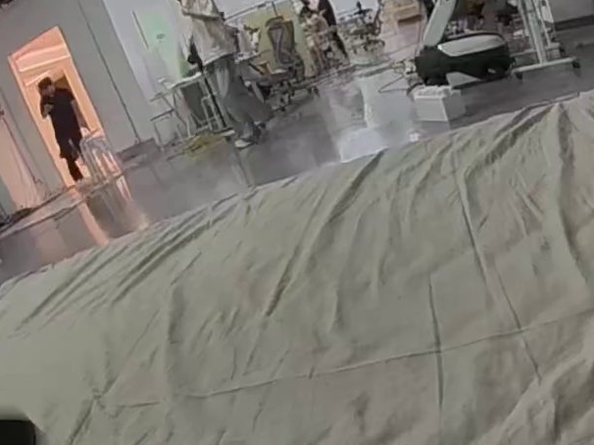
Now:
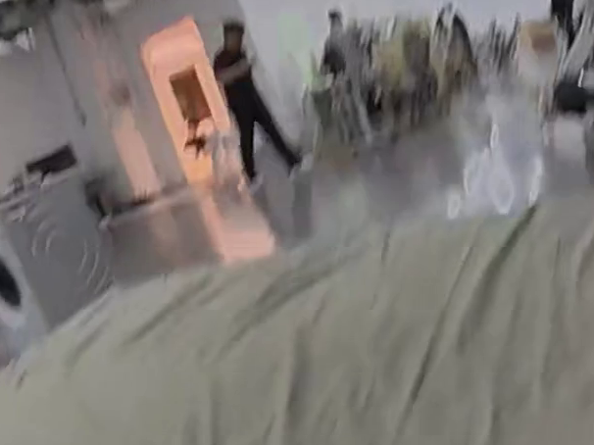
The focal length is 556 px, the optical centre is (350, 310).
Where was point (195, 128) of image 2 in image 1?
[68, 135]
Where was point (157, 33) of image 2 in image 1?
[24, 44]
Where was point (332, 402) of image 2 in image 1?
[206, 324]
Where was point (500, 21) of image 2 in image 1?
[364, 1]
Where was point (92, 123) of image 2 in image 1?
out of view
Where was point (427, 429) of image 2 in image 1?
[285, 327]
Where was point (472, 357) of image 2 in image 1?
[322, 270]
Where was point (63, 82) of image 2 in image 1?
out of view
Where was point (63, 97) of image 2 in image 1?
out of view
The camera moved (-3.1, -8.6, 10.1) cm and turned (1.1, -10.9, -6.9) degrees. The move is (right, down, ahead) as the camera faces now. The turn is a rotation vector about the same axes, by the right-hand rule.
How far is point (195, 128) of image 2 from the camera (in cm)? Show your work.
Match in image 1: (68, 135)
Lens distortion: too large to triangulate
Estimated depth ~ 753.2 cm
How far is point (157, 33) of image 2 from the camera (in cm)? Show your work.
Match in image 1: (24, 44)
Lens distortion: too large to triangulate
Estimated depth ~ 702.3 cm
